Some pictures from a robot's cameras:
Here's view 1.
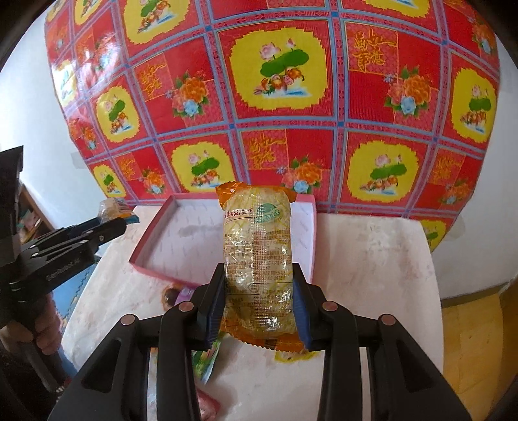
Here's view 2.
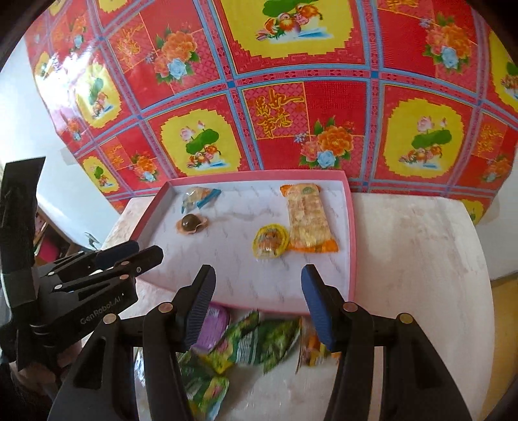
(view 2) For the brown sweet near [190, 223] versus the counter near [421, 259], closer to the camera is the counter.
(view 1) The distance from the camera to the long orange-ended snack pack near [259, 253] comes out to 105 mm.
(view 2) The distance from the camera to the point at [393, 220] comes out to 203 mm.
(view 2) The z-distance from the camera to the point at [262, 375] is 136 mm.
